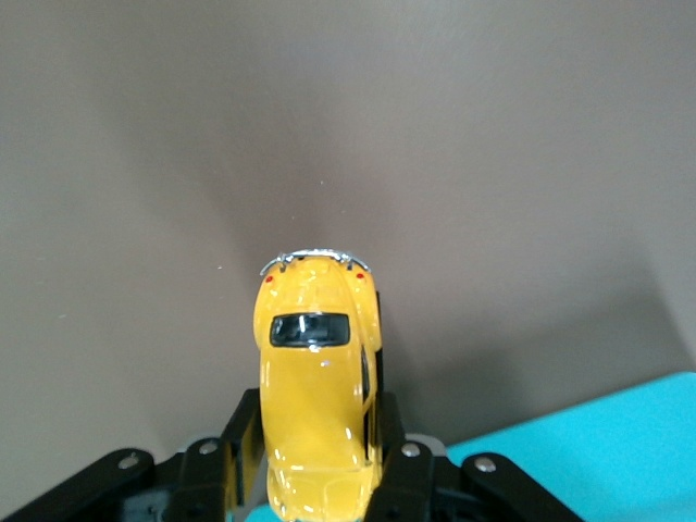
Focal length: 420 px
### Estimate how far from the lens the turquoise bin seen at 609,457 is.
18.8 centimeters

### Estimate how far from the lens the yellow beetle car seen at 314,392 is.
13.9 centimeters

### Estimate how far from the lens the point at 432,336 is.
24.7 centimeters

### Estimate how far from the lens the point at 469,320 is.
24.1 centimeters

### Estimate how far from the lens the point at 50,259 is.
28.3 centimeters

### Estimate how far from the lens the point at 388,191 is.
23.5 centimeters

